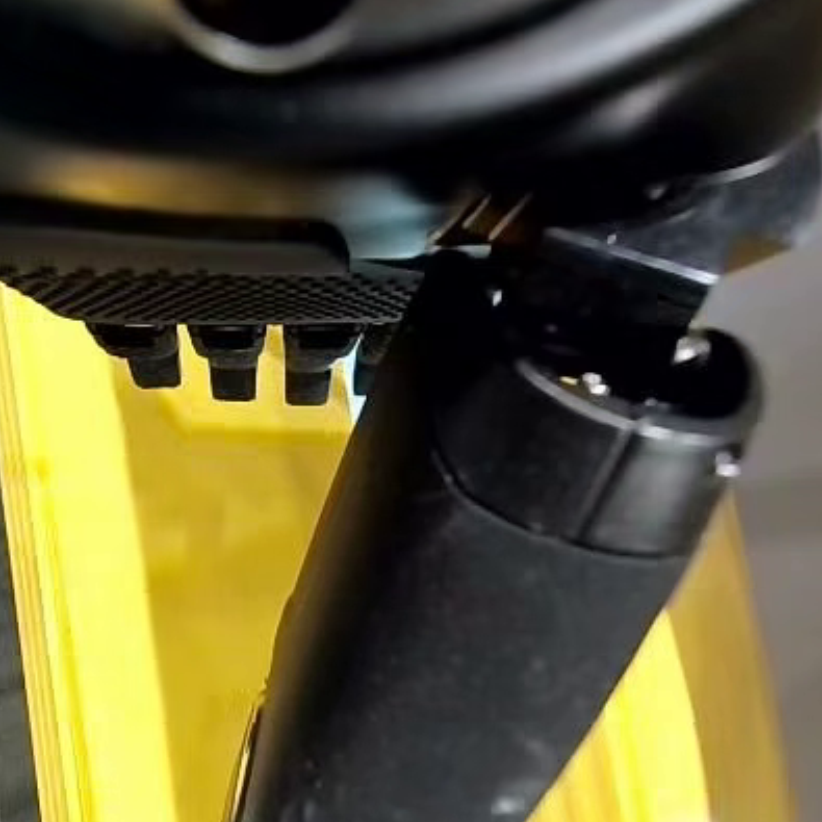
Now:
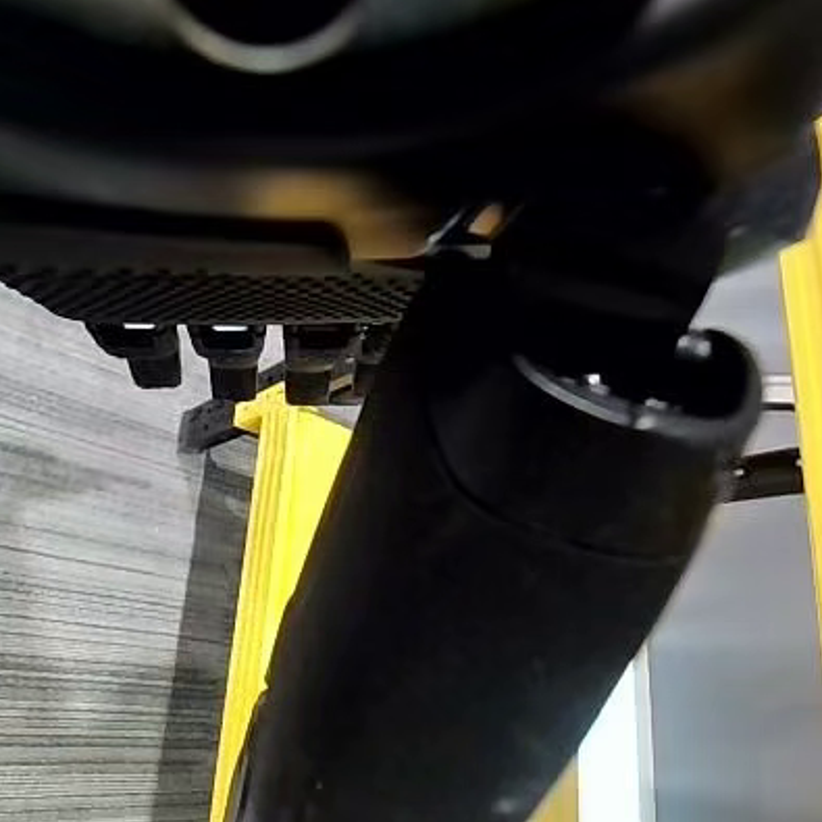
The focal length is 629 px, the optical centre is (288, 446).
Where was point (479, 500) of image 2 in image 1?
on the gripper
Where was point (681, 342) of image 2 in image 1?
on the gripper
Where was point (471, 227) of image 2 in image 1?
on the gripper
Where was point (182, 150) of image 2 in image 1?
on the gripper
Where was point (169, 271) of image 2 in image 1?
on the gripper
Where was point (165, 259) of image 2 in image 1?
on the gripper
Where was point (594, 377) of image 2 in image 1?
on the gripper
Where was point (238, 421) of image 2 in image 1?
out of view
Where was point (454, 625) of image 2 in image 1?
on the gripper
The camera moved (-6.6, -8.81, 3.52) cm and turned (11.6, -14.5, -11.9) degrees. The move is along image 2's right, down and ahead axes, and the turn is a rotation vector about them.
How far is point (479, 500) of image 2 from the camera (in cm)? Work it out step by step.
Match in image 1: it moves with the camera, so can't triangulate
Depth by eye ≈ 6.4 cm
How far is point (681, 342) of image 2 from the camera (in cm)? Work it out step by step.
Match in image 1: it moves with the camera, so can't triangulate
Depth by eye ≈ 6.4 cm
